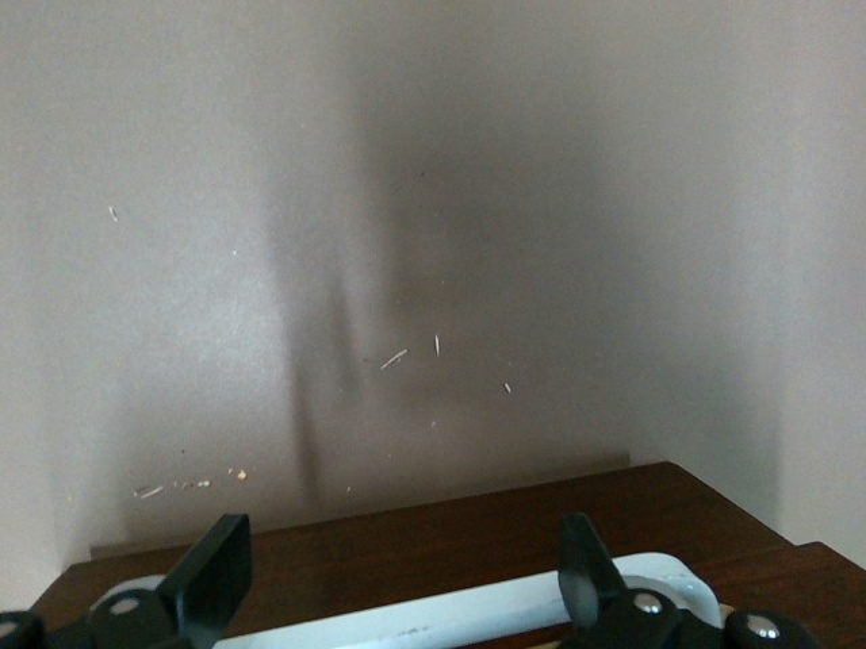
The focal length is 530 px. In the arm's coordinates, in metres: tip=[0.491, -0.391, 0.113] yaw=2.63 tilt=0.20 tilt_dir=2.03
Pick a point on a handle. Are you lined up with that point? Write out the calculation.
Handle: pixel (460, 615)
Going straight down, the gripper lands at: (381, 403)
Gap right in the image ≈ 0.014 m
Gap up in the image ≈ -0.019 m
Image right, in the arm's axes = (cos(yaw), sin(yaw)) = (cos(2.63), sin(2.63)) = (-0.872, 0.490)
Image up, in the arm's axes = (-sin(yaw), cos(yaw)) = (-0.490, -0.872)
Move = gap right × image right + gap up × image up = 0.014 × (-0.872, 0.490) + (-0.019) × (-0.490, -0.872) = (-0.003, 0.023) m
Goal = tip + move = (0.491, -0.391) + (-0.003, 0.023) = (0.488, -0.368) m
Length of the move = √((-0.003)² + 0.023²) = 0.023 m
Lined up (within 0.02 m)? 0.023 ≥ 0.02, so no
